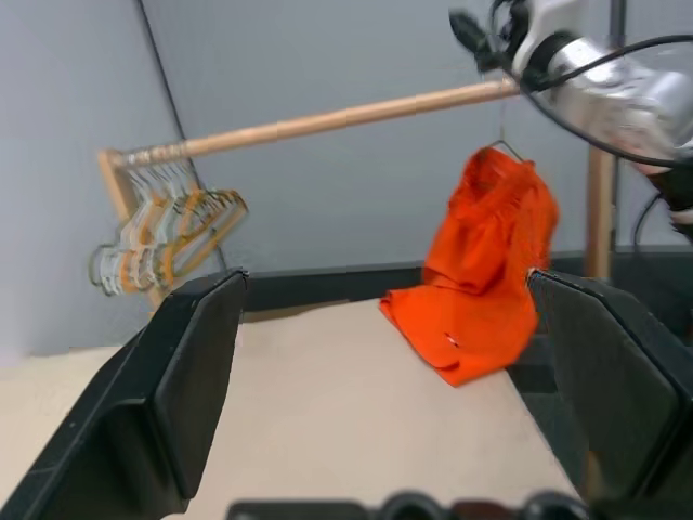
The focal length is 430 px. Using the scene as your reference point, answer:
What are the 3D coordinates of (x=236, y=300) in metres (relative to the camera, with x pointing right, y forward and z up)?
(-0.024, 0.095, -0.009)

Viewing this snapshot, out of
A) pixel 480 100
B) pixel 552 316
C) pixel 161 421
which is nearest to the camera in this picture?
pixel 161 421

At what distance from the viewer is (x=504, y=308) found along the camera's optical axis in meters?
0.626

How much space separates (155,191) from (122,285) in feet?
0.599

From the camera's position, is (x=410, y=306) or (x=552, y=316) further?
(x=410, y=306)

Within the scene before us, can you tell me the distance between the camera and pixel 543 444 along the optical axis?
40.8 cm

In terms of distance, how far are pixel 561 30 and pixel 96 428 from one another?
0.447 meters

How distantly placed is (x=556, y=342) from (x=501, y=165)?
0.646m

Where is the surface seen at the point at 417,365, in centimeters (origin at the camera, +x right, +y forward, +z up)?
(9.5, 56.1, -13.7)

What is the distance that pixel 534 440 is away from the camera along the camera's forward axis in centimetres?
41.5

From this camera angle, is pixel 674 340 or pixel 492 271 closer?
pixel 674 340

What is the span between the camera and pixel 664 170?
34.5cm

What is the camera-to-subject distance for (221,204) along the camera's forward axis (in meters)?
0.817

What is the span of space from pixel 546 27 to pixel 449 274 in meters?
0.432

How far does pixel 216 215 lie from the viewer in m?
0.799

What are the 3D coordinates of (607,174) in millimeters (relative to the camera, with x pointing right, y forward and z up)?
(343, 549, 114)

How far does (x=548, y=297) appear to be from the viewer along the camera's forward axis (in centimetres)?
9.8

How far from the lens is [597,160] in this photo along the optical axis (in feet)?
1.794

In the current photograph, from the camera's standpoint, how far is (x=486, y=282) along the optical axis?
0.683 m

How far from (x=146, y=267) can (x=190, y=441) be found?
608mm

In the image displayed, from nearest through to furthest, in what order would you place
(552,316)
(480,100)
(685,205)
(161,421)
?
(161,421) < (552,316) < (685,205) < (480,100)

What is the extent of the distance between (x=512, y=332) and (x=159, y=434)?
560mm

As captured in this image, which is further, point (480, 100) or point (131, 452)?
point (480, 100)
